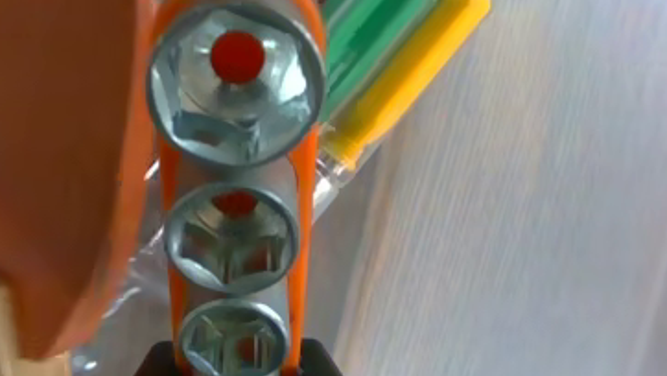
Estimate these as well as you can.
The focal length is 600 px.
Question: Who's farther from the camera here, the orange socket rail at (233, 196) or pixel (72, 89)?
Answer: pixel (72, 89)

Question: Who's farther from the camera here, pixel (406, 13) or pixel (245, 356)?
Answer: pixel (406, 13)

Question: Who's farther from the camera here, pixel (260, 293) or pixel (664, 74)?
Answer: pixel (664, 74)

